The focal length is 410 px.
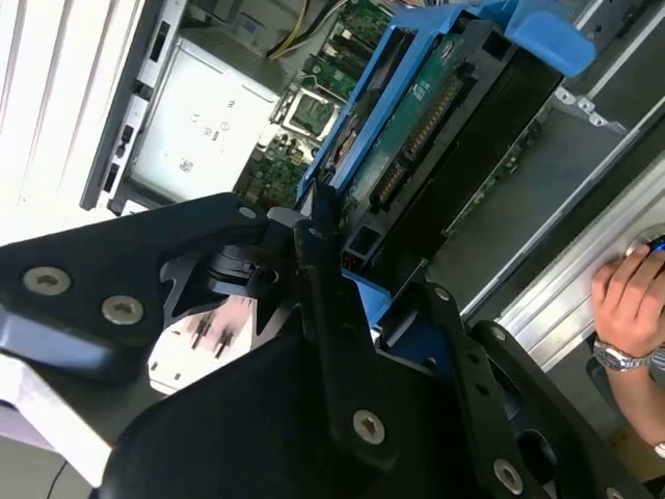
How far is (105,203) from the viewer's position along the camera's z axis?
1.087 feet

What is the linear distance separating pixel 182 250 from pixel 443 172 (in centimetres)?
7.1

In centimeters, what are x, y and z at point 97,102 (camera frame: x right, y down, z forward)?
(-26.0, -16.0, 45.4)

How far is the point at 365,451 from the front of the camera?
0.062 m

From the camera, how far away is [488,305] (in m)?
0.370

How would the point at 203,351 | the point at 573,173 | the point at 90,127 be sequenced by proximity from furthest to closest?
1. the point at 203,351
2. the point at 90,127
3. the point at 573,173

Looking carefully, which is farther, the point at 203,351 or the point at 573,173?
the point at 203,351

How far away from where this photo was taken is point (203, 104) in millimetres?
303

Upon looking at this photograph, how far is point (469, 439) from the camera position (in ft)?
0.242

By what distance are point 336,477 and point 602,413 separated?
2502mm

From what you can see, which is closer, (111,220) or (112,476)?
(112,476)

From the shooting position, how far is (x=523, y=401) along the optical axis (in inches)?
3.99

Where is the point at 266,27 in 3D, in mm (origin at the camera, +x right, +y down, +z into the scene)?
(-65, -221, 413)

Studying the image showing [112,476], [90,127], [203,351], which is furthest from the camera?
[203,351]

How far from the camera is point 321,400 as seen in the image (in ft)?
0.225

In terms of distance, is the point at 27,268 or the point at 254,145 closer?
the point at 27,268

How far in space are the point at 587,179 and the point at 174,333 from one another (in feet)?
1.808

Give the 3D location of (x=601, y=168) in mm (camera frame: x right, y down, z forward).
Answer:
(207, -59, 312)

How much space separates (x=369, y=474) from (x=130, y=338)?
4.3 cm

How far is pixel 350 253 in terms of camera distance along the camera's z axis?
128 millimetres

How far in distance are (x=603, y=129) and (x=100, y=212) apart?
423mm

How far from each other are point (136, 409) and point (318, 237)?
0.064 meters

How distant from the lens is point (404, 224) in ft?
0.400
